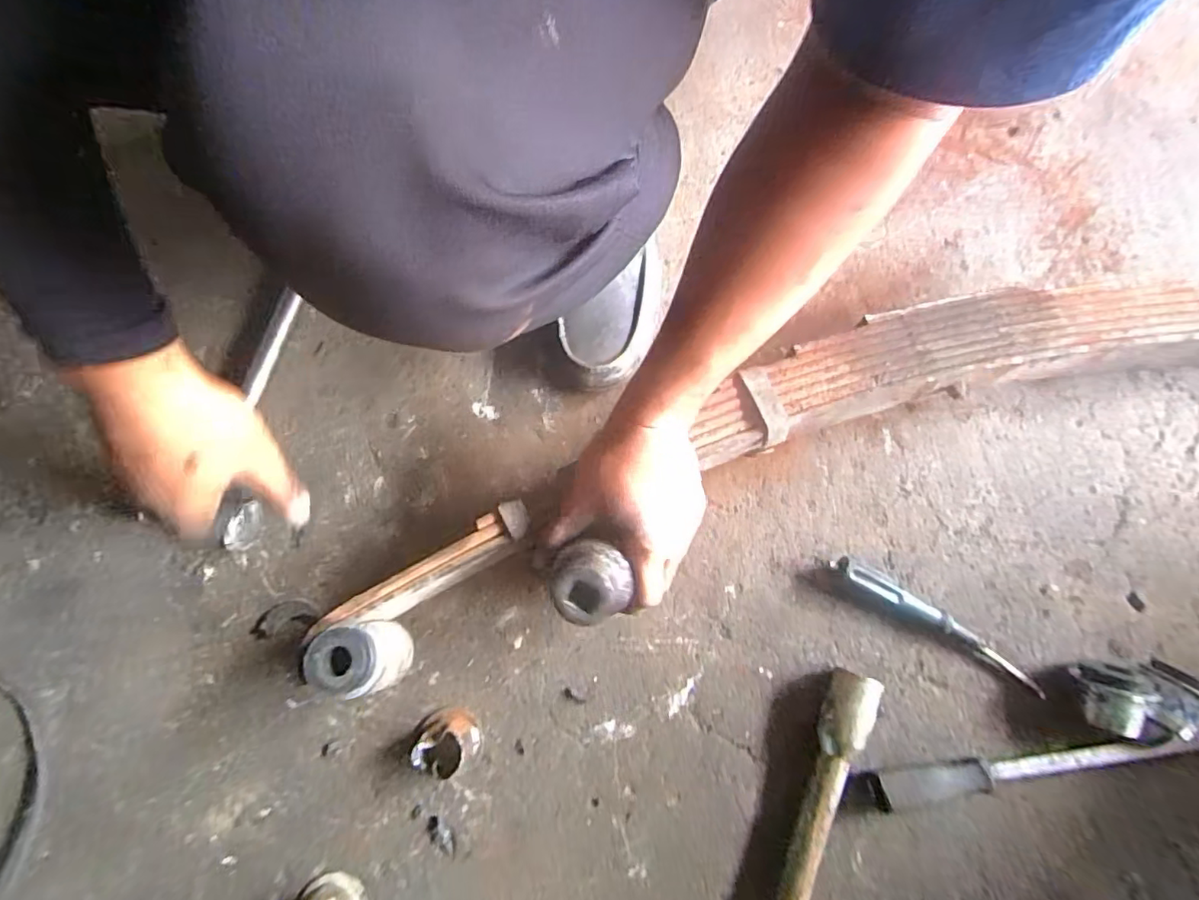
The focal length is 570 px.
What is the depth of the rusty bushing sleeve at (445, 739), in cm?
47.2
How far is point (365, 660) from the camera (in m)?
0.436
